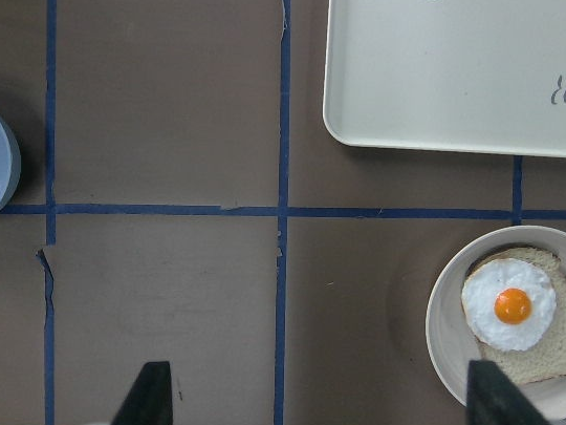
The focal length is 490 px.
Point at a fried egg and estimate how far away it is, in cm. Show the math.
Pixel: (508, 296)
Opposite edges: (464, 307), (556, 302)
Size in pixels = √((556 − 464)² + (307 − 302)²) = 92 px
Physical size ≈ 9.0 cm
Depth = focal length × physical size / size in pixels = 490 × 9.0 / 92 = 47.9 cm
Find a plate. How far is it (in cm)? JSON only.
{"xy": [560, 397], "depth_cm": 48.6}
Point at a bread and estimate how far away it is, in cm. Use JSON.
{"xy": [560, 354], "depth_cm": 48.3}
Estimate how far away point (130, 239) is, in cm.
50.5
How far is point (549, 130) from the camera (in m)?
0.497
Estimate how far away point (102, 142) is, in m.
0.503
